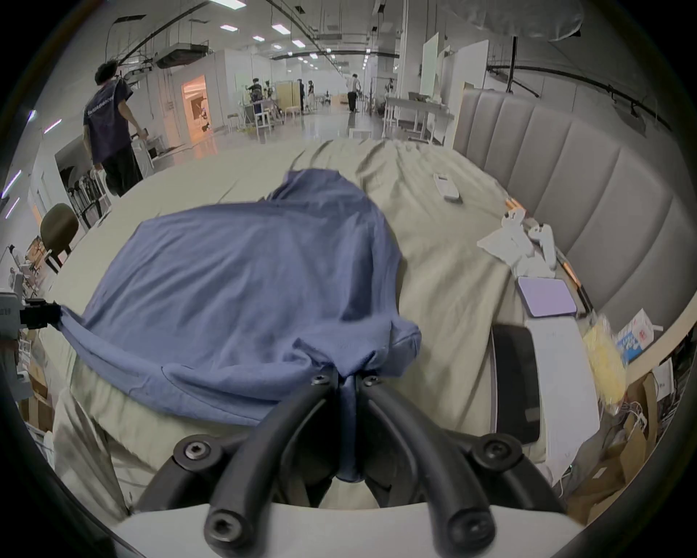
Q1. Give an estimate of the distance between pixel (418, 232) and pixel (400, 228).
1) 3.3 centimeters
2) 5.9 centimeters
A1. 1

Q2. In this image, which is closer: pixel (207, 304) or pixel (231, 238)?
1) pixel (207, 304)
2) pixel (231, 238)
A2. 1

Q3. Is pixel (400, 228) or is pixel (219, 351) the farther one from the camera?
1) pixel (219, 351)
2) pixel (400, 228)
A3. 2

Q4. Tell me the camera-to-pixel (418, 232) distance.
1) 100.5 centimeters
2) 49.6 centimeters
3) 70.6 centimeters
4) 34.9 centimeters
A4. 4

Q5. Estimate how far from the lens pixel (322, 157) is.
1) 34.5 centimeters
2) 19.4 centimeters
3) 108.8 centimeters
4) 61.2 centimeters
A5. 4

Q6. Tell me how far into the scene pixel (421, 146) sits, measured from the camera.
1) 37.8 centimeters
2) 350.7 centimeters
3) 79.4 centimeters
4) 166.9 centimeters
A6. 3

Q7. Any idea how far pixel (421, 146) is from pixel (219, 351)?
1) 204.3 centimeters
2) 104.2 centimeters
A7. 2

